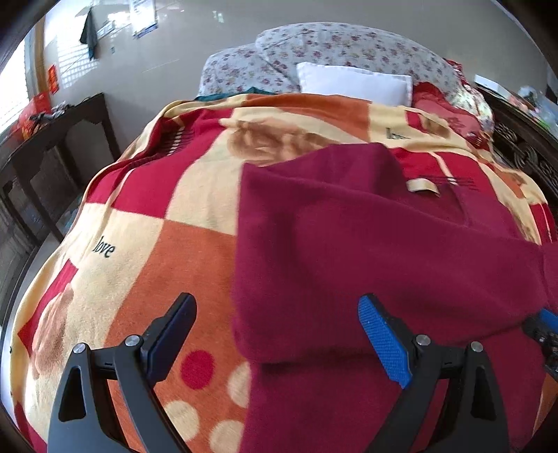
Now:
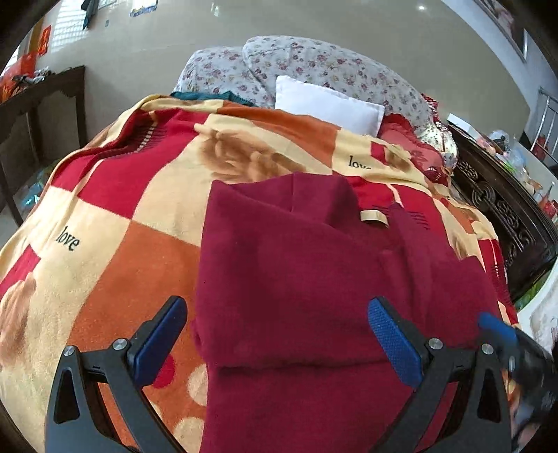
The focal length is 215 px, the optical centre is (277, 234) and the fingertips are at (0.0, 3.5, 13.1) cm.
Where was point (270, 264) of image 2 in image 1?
[311, 242]
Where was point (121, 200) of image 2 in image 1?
[154, 202]
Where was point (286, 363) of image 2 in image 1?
[335, 356]
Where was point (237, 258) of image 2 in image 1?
[275, 240]
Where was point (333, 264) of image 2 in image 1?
[385, 236]
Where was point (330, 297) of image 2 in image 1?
[383, 273]
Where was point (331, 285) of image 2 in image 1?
[384, 260]
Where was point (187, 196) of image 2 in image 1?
[218, 187]
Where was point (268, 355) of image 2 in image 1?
[311, 347]
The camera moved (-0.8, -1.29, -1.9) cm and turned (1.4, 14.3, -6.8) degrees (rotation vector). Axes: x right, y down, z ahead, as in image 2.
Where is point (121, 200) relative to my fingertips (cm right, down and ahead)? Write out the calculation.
In image 1: (154, 202)
Lens distortion: too large to triangulate
Depth ≈ 19.2 cm
Right of the camera ≈ -17.5 cm
Down from the camera ≈ -3.8 cm
Offset = (right, down, depth) − fingertips = (-17.5, -3.8, 19.2) − (0.0, 3.5, 13.1) = (-17.5, -7.3, 6.1) cm
Between the fingers? no
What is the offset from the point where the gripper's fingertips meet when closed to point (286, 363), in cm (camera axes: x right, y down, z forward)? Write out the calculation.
In image 1: (335, 356)
Lens distortion: too large to triangulate
Depth ≈ 14.3 cm
Right of the camera ≈ 0.7 cm
Down from the camera ≈ 9.9 cm
Offset = (right, down, depth) − fingertips = (0.7, 9.9, 14.3) − (0.0, 3.5, 13.1) = (0.7, 6.4, 1.2) cm
Between the fingers? no
